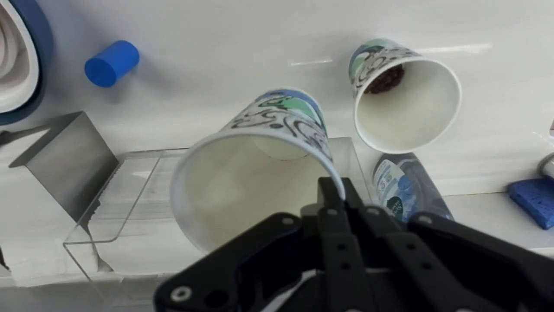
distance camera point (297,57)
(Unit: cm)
35.2cm, roughly.

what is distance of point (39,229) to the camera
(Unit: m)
It's 0.370m away.

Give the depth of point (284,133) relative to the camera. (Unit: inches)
5.5in from the camera.

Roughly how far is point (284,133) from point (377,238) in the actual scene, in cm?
Just about 5.9cm.

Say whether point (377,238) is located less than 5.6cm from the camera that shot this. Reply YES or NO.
NO

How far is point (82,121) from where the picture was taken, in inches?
Somewhere near 15.5in.

